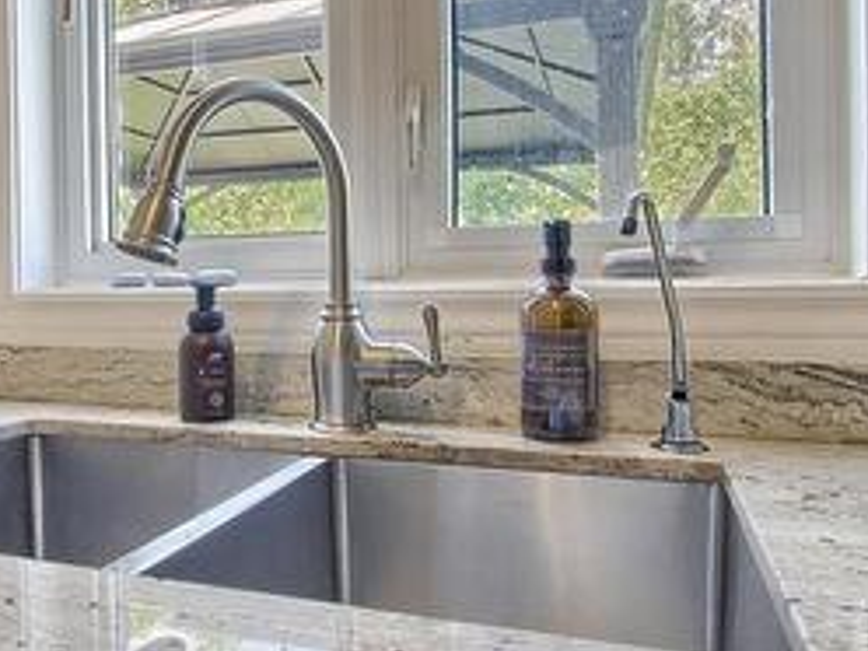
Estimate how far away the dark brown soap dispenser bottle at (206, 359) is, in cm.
106.1
